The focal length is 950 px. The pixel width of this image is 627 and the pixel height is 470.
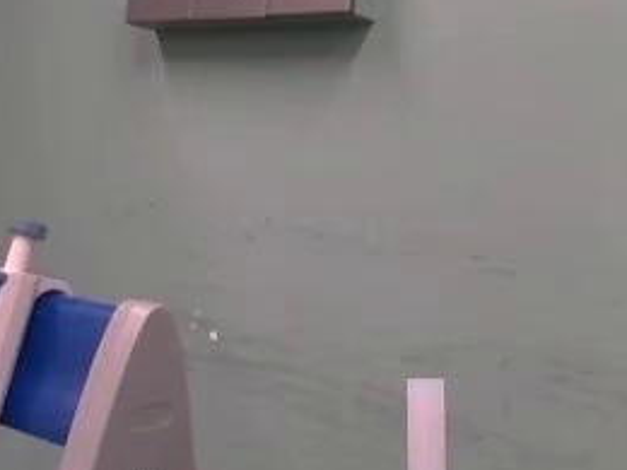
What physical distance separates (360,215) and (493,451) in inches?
9.03

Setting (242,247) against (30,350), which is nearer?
(30,350)

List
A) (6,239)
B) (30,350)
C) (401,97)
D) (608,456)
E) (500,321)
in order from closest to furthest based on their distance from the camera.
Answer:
(30,350)
(608,456)
(500,321)
(401,97)
(6,239)

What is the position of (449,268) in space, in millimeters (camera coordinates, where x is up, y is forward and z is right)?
(-28, 771, 112)

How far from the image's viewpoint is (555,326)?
716 millimetres

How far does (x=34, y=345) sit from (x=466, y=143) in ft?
1.351

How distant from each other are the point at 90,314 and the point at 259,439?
44.6cm

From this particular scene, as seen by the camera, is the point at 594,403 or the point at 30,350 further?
the point at 594,403

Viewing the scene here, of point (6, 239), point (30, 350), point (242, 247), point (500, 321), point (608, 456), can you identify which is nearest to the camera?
point (30, 350)

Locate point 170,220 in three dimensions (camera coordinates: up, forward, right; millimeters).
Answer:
(14, 955, -141)

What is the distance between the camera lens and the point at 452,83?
2.547ft

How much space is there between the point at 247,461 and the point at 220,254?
0.197 metres

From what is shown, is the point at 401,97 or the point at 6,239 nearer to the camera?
the point at 401,97

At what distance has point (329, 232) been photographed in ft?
2.761

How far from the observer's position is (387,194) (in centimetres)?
80.9

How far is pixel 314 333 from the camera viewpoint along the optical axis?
84.6 centimetres

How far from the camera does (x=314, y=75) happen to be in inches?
33.78

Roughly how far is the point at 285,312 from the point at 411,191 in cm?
16.8

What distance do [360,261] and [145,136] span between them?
0.952 feet

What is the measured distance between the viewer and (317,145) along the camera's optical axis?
854mm

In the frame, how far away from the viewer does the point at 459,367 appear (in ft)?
2.499

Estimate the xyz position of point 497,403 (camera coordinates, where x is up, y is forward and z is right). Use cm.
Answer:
(-13.4, 74.0, 14.6)

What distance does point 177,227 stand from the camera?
0.949m
